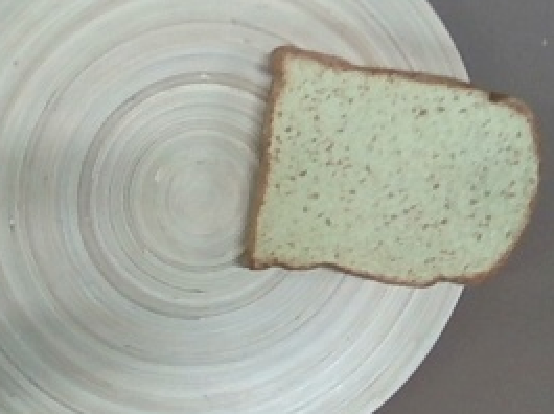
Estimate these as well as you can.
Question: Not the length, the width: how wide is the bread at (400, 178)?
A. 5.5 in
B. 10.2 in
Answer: A

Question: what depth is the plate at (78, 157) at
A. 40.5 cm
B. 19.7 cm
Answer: A

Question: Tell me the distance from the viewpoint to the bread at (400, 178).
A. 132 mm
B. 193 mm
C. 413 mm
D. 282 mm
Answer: C

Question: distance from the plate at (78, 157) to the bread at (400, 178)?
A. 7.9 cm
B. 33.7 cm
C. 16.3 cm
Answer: C

